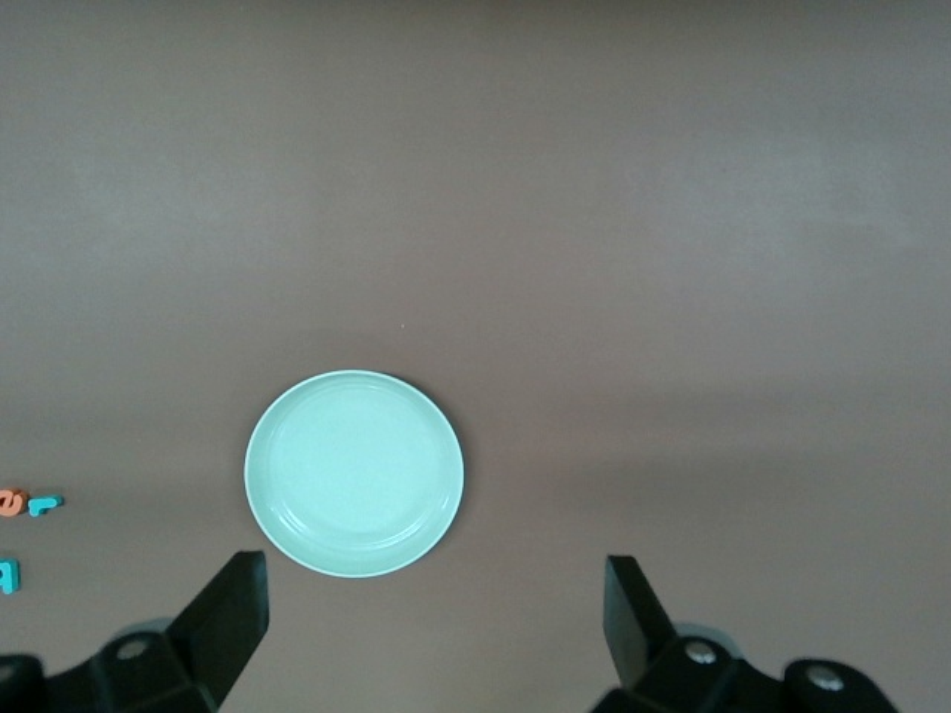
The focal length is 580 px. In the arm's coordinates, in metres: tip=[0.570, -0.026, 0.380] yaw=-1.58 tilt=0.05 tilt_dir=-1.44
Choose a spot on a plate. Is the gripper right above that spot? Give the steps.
Plate: pixel (354, 459)
Where the gripper would land: (443, 378)
Offset right in the image ~ -0.087 m
Offset up in the image ~ -0.077 m
Image right, in the arm's axes = (cos(yaw), sin(yaw)) = (cos(-1.58), sin(-1.58)) = (-0.009, -1.000)
Image up, in the arm's axes = (-sin(yaw), cos(yaw)) = (1.000, -0.009)
Move = offset right * image right + offset up * image up = -0.087 * (-0.009, -1.000) + (-0.077) * (1.000, -0.009) = (-0.076, 0.088) m
Goal = tip + move = (0.570, -0.026) + (-0.076, 0.088) = (0.494, 0.062) m
Length of the move = sqrt((-0.076)**2 + 0.088**2) = 0.116 m
Lined up (within 0.02 m)? 0.116 >= 0.02, so no
